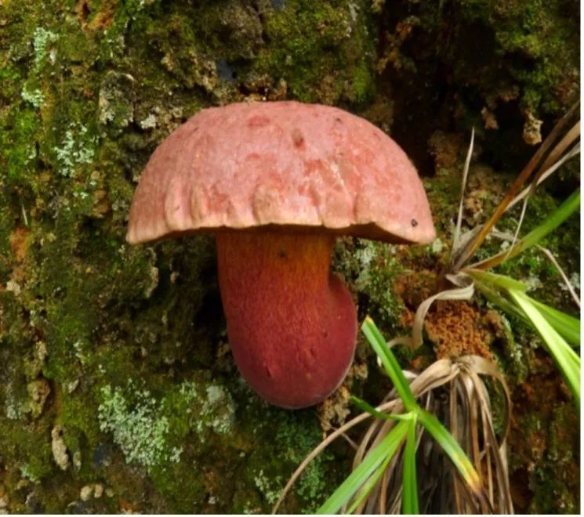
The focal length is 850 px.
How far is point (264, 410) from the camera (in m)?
0.321
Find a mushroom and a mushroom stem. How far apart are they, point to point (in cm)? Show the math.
Mushroom: at (282, 228), depth ≈ 26.4 cm
Mushroom stem: at (287, 314), depth ≈ 28.8 cm
Difference across the image ≈ 2.9 cm
Depth difference = 28.8 - 26.4 = 2.4 cm
Total distance = √(difference across the image² + depth difference²) = √(2.9² + 2.4²) = 3.8 cm
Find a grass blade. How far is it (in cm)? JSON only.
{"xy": [553, 344], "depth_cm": 28.0}
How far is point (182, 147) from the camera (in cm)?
26.2
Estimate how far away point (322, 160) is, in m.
0.251
